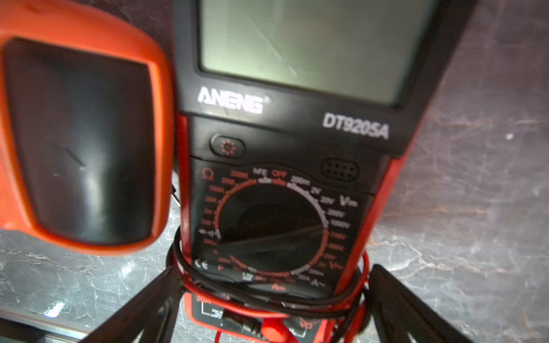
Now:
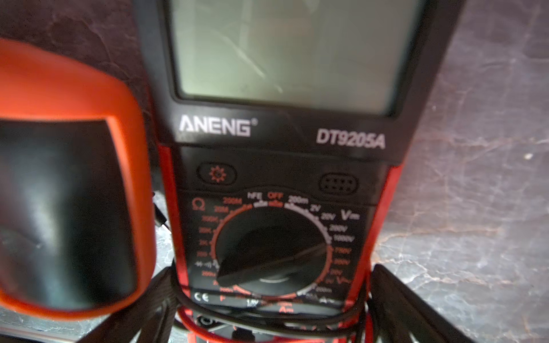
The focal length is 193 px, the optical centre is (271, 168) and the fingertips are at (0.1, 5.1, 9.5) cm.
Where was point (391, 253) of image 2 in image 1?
[385, 234]
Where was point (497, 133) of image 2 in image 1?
[478, 112]
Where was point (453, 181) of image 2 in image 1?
[441, 159]
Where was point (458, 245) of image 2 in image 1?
[450, 228]
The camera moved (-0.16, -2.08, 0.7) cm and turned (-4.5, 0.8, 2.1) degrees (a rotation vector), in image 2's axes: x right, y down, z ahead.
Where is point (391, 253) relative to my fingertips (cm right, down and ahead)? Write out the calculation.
In image 1: (385, 234)
Lens distortion: small
With the camera's turn undone = (385, 234) rotated by (4.5, -0.8, -2.1) degrees = (381, 213)
Shift in y = 213 - 253 = -40 px
Pixels from centre = 213 - 168 = 45 px
Depth = (focal length * move down - pixels from centre * move ahead) / shift = (193 * (-2.08) - 45 * 0.7) / (-40) = (-401.44 - 31.5) / (-40) = -432.94 / (-40) = 10.8 cm
Right of the camera: about 6.8 cm
Down from the camera: about 4.5 cm
From the fingertips = (right, down, depth) - fingertips = (6.8, 4.5, 10.8) - (0.1, 5.1, 9.5) = (6.7, -0.6, 1.3) cm
Between the fingers? no
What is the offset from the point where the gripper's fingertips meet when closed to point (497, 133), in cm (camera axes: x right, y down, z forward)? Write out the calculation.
In image 1: (478, 112)
Lens distortion: small
With the camera's turn undone = (478, 112) rotated by (4.5, -0.8, -2.1) degrees = (475, 88)
Shift in y = 88 - 133 = -45 px
Pixels from centre = 88 - 168 = -80 px
Depth = (focal length * move down - pixels from centre * move ahead) / shift = (193 * (-2.08) - (-80) * 0.7) / (-45) = (-401.44 - (-56)) / (-45) = -345.44 / (-45) = 7.7 cm
Right of the camera = (x - centre x) * depth / focal length = (497 - 271) * 7.7 / 193 = 9.0 cm
Down from the camera = (y - centre y) * depth / focal length = (133 - 168) * 7.7 / 193 = -1.4 cm
From the fingertips = (right, down, depth) - fingertips = (9.0, -1.4, 7.7) - (0.1, 5.1, 9.5) = (8.9, -6.5, -1.8) cm
Between the fingers? no
